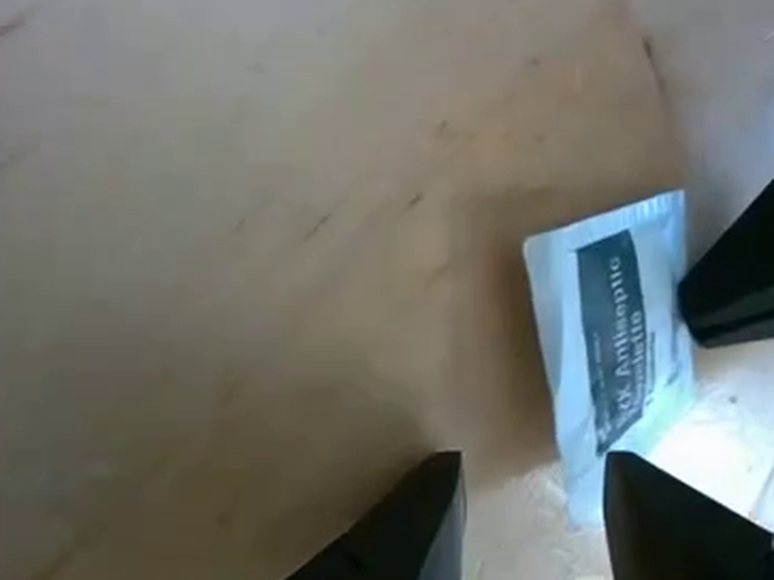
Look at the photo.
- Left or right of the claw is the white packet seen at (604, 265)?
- right
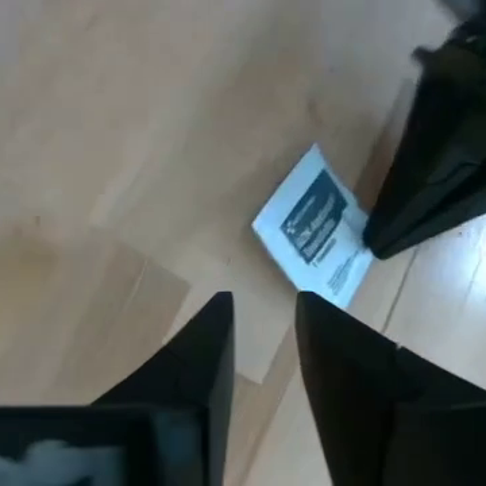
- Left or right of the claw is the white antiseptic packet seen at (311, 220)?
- right
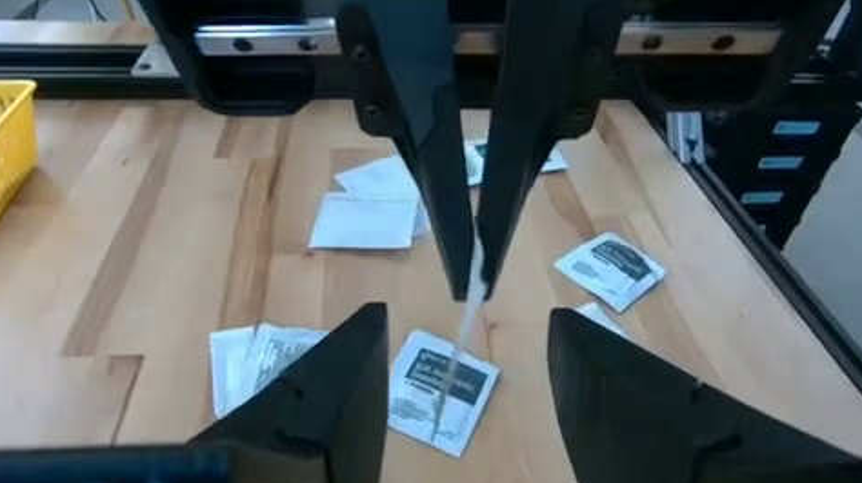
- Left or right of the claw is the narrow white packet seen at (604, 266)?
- right
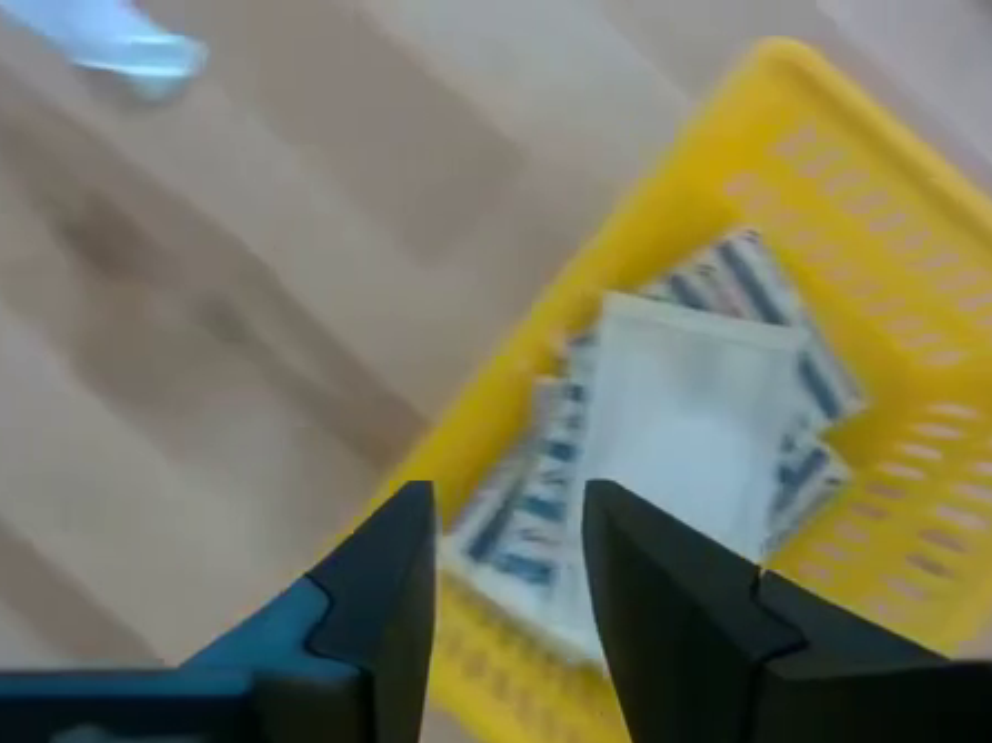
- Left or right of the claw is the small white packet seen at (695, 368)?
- right
